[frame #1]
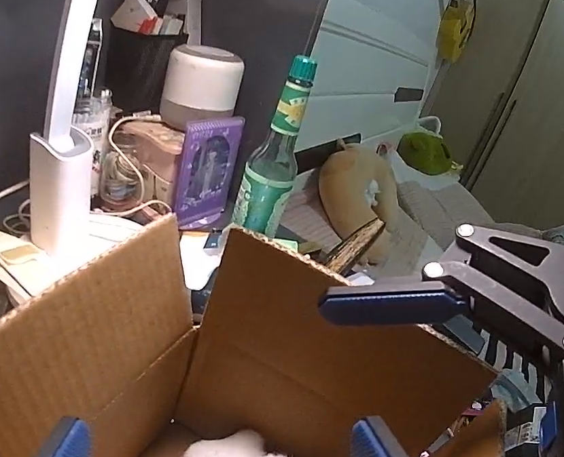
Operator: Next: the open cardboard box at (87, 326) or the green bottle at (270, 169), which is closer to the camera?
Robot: open cardboard box
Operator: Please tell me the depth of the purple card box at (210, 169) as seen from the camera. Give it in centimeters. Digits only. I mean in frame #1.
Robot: 49.6
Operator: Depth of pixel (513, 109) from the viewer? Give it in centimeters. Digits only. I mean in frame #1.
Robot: 216.8
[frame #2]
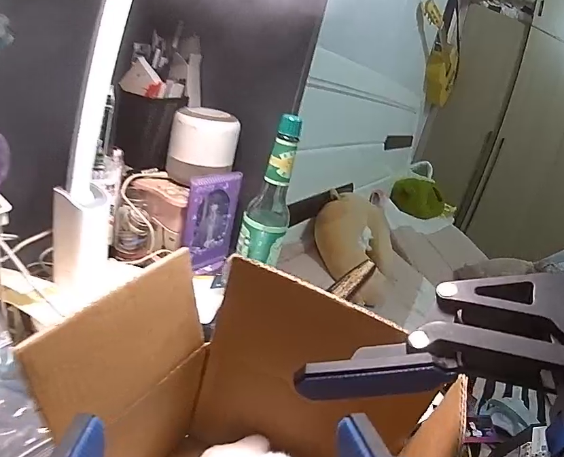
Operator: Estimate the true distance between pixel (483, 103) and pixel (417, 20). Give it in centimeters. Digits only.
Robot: 93.0
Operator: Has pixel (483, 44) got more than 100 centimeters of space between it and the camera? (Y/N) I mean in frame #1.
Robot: Y
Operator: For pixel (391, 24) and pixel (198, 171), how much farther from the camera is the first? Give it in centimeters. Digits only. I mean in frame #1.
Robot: 56.7
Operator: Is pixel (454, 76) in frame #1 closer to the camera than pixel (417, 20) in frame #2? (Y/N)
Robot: N
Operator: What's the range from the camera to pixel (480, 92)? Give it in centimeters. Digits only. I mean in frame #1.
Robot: 224.2
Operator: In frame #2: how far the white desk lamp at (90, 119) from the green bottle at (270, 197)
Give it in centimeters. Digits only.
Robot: 20.1
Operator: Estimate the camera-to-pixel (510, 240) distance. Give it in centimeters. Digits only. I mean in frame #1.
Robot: 15.7
